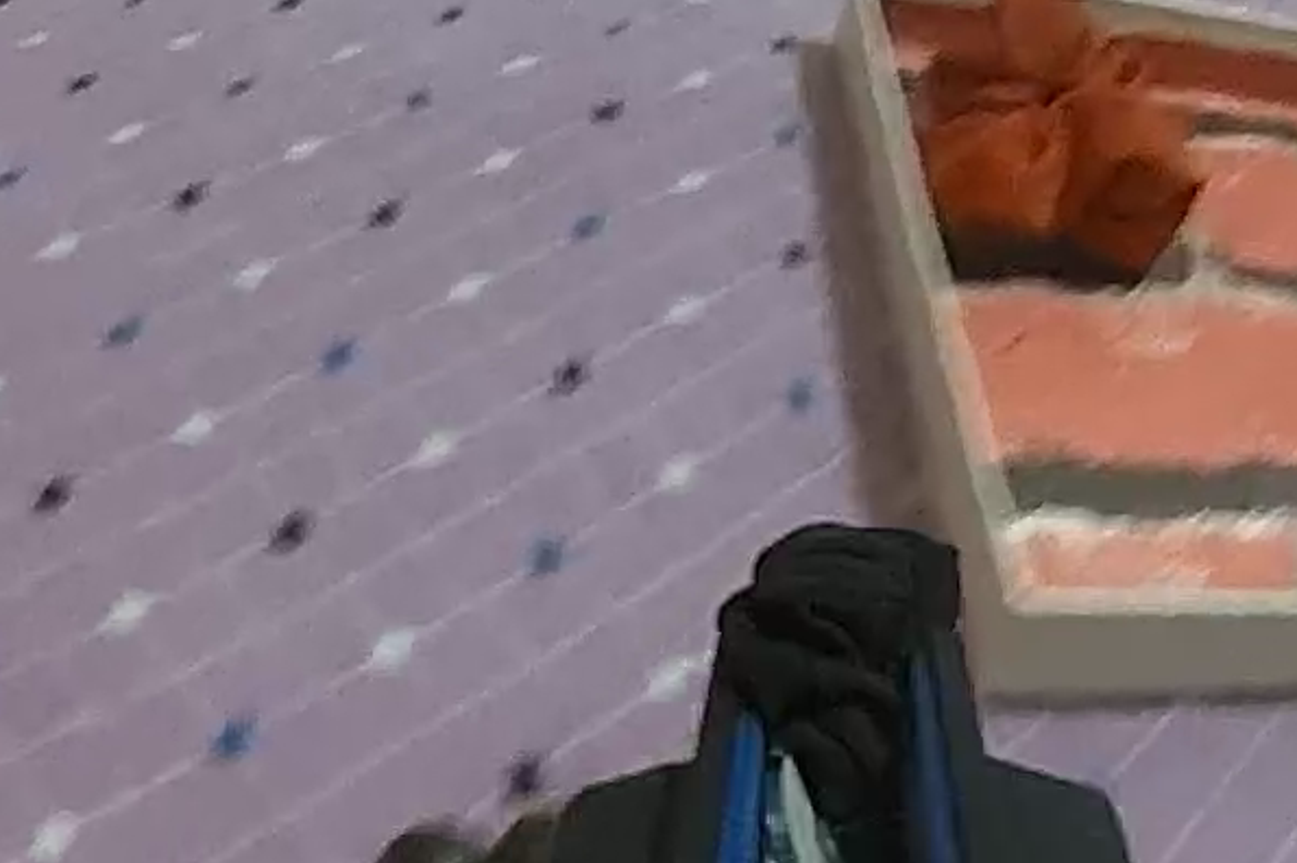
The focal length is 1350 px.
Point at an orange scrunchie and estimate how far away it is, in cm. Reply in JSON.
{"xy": [1049, 142], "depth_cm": 34.2}
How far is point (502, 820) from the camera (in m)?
0.218
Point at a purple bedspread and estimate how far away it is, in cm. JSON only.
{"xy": [33, 299], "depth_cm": 28.3}
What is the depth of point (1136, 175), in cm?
33.5
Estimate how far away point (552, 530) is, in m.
0.270
